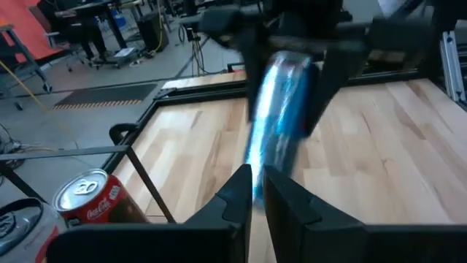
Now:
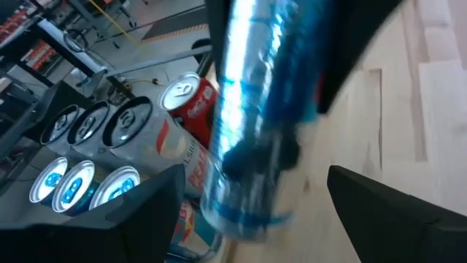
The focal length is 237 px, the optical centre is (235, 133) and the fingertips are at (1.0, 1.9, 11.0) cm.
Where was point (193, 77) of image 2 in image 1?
[100, 174]
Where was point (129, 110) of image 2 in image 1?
[9, 214]
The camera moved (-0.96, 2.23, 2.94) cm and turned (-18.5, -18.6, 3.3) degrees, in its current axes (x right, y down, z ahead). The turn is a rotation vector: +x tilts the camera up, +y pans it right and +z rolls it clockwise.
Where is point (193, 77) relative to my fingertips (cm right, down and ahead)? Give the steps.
Same point in image 1: (100, 174)
Lens distortion: small
Corrected for the turn = (100, 174) rotated by (18.5, 18.6, -3.3) degrees = (190, 101)
Parallax in y = 101 - 77 = 24 px
Pixels from centre = 101 - 133 = -32 px
Depth = (focal length · move down - pixels from centre · move ahead) / parallax = (237 · 2.23 - (-32) · 2.94) / 24 = (528.51 - (-94.08)) / 24 = 622.59 / 24 = 25.9 cm
Right of the camera = (x - centre x) · depth / focal length = (193 - 235) · 25.9 / 237 = -4.6 cm
Down from the camera = (y - centre y) · depth / focal length = (77 - 133) · 25.9 / 237 = -6.1 cm
From the fingertips = (right, down, depth) - fingertips = (-4.6, -6.1, 25.9) - (1.0, 1.9, 11.0) = (-5.6, -8.0, 14.9) cm
If I closed now, would that point be between the fingertips? no
